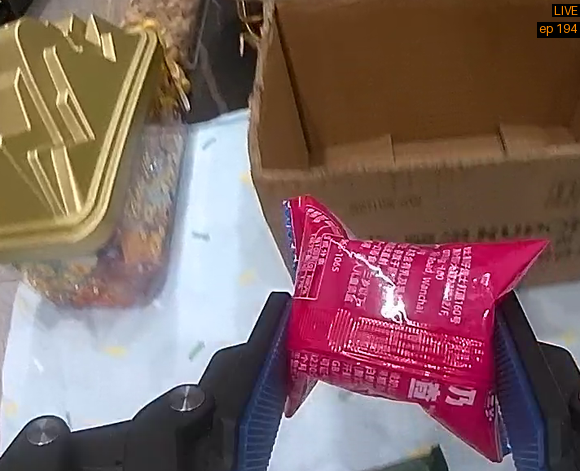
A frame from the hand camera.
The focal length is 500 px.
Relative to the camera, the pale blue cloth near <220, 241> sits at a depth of 38.6 centimetres.
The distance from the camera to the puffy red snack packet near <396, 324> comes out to 9.6 centimetres.
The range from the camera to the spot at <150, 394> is 33.1 centimetres.
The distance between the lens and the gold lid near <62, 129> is 30.2 centimetres.
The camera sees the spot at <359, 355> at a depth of 9.6 centimetres.
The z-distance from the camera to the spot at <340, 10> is 29.1 centimetres.
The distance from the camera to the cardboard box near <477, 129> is 37.5 centimetres.
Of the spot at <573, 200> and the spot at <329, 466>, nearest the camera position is the spot at <573, 200>.
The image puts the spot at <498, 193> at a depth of 21.4 centimetres.
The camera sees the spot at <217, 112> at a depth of 47.0 centimetres.
